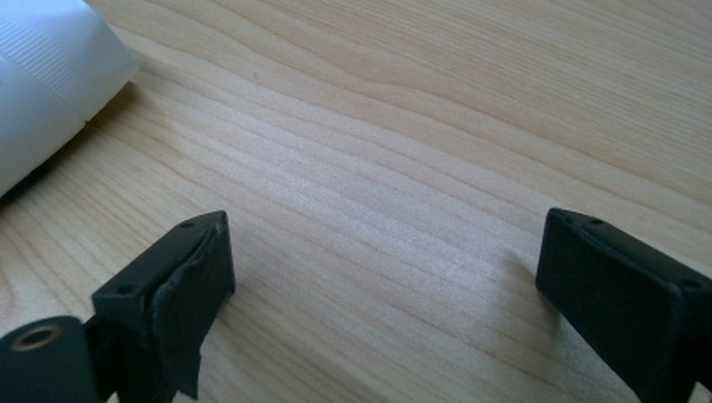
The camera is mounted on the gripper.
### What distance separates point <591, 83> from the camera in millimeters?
Looks like 139 millimetres.

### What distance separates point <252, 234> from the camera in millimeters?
Looks like 109 millimetres.

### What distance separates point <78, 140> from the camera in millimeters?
Looks like 124 millimetres.

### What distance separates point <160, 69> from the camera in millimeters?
Looks like 141 millimetres.

